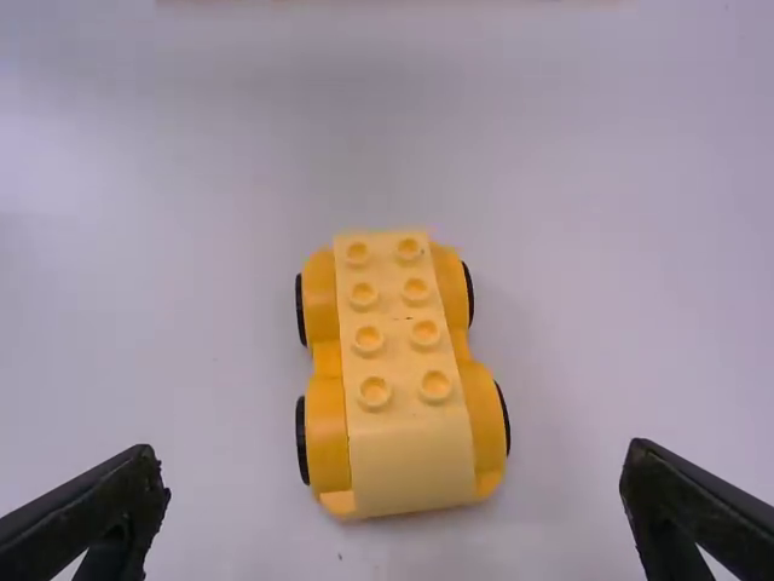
you're the gripper. is the yellow block at (413, 456) less than 2 inches from your fingertips? Yes.
How far from the tips of my gripper is the yellow lego assembly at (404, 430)? 1.0 inches.
